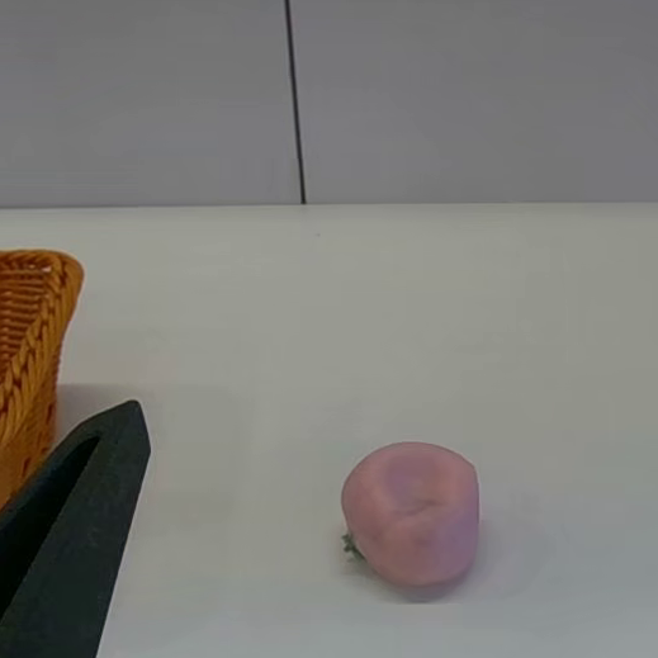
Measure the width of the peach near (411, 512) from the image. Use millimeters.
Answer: 57
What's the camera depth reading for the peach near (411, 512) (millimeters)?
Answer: 344
